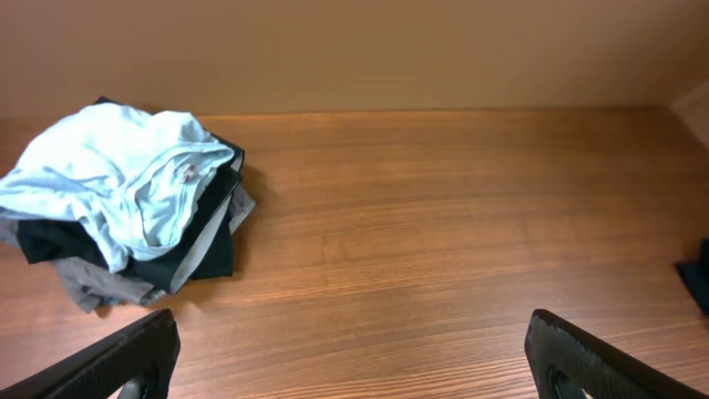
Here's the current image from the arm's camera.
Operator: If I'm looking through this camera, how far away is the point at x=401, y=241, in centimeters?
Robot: Its depth is about 60.8 cm.
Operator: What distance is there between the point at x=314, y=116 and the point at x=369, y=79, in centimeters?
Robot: approx 13.4 cm
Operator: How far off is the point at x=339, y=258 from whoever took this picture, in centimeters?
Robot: 57.6 cm from the camera.
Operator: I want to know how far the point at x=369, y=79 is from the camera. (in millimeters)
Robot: 681 mm.
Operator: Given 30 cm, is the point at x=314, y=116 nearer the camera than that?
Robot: Nope.
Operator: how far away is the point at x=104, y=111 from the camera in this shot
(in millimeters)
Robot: Close to 466 mm.
